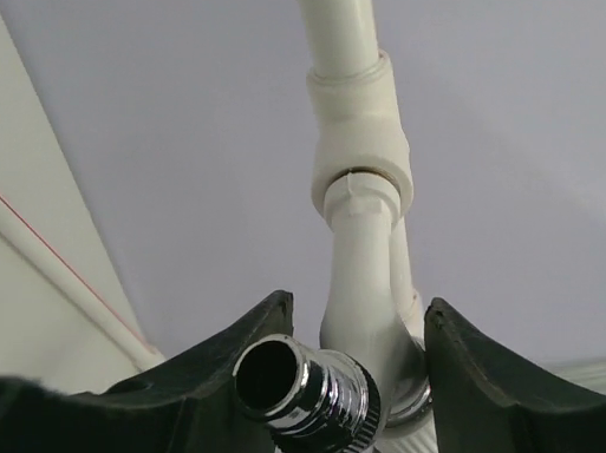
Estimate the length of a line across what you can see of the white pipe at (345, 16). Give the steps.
Real span ≈ 2.4 cm
Edges: (305, 22), (373, 13)
Span in pixels = √((373 - 305)² + (22 - 13)²) = 69 px
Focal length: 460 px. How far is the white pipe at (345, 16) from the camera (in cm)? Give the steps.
Depth = focal length · real span / span in pixels = 460 · 2.4 / 69 = 16.0 cm
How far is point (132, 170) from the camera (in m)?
0.574
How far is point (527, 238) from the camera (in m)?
0.610
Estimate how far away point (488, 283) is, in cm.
63.6
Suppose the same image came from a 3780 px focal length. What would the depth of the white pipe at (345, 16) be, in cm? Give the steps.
Depth = focal length · real span / span in pixels = 3780 · 2.4 / 69 = 131.5 cm
